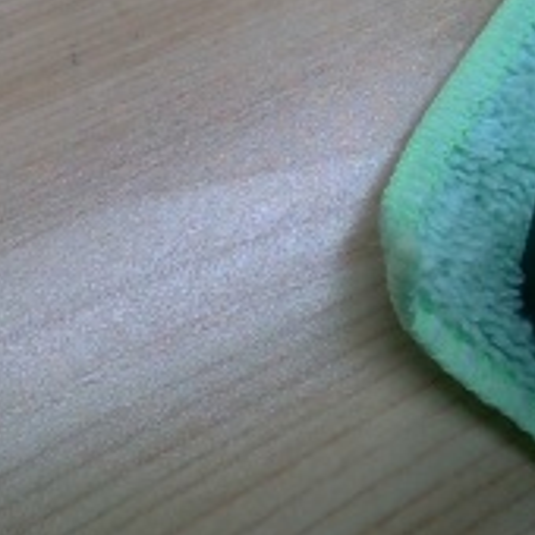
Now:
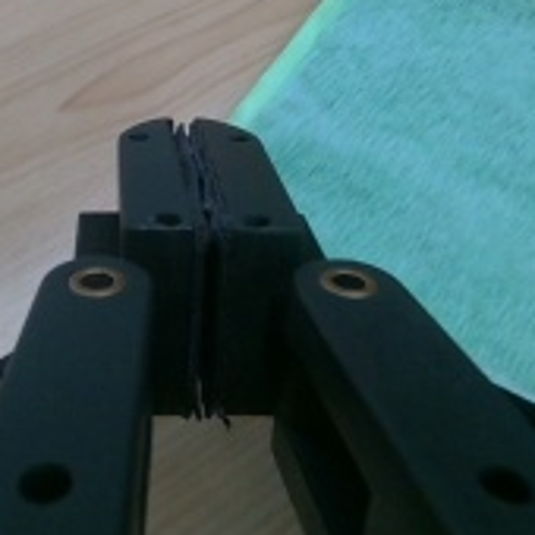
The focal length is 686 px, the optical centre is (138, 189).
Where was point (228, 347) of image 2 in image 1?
moved
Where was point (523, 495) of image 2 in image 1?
on the gripper
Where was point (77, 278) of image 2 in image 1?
on the gripper
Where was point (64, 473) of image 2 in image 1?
on the gripper
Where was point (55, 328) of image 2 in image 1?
on the gripper
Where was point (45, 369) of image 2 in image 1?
on the gripper
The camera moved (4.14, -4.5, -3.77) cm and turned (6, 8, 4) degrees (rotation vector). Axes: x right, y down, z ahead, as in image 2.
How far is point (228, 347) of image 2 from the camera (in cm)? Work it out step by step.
In image 1: it moved, so can't triangulate
Estimated depth ≈ 8.8 cm
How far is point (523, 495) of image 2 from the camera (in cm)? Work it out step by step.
In image 1: it moves with the camera, so can't triangulate
Estimated depth ≈ 5.2 cm
